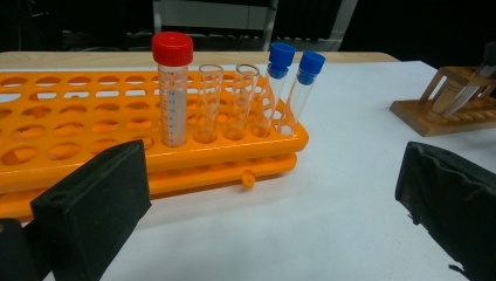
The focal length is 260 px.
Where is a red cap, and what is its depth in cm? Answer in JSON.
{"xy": [171, 43], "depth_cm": 12.9}
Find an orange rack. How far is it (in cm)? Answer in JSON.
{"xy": [73, 114], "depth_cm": 19.2}
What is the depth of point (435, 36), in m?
1.015
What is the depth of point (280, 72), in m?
0.171
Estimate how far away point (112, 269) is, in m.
0.157
